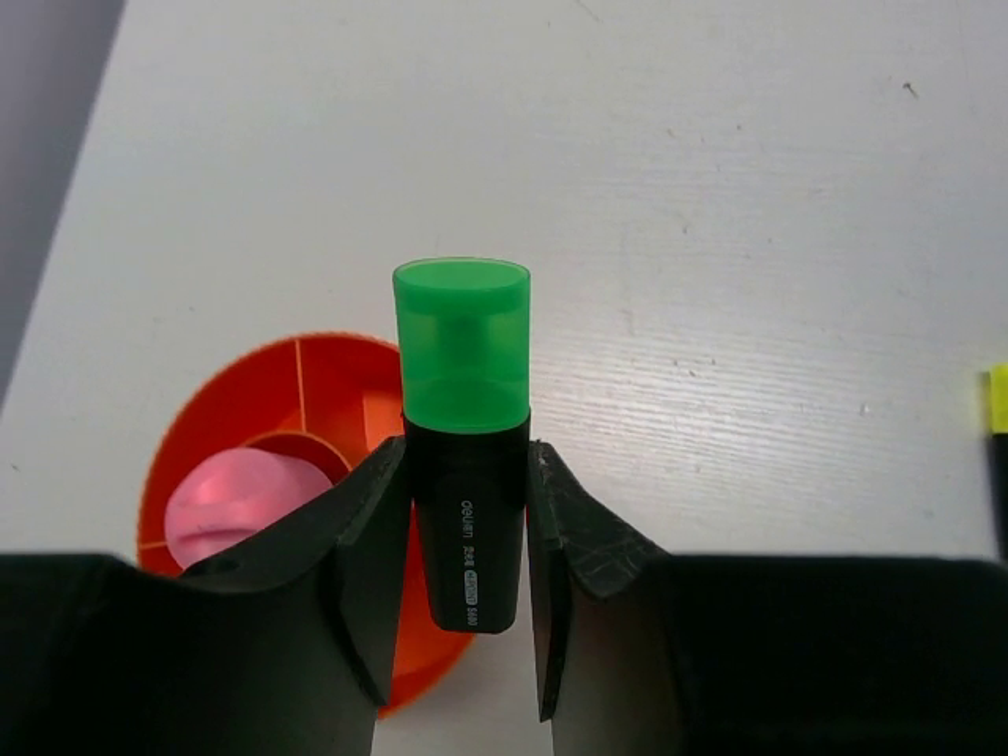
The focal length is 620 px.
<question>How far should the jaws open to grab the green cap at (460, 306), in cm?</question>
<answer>2.6</answer>
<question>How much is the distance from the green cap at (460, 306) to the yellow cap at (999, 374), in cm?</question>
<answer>29.1</answer>
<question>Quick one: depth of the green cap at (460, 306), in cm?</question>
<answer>11.6</answer>
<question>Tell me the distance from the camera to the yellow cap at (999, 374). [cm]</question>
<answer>28.1</answer>
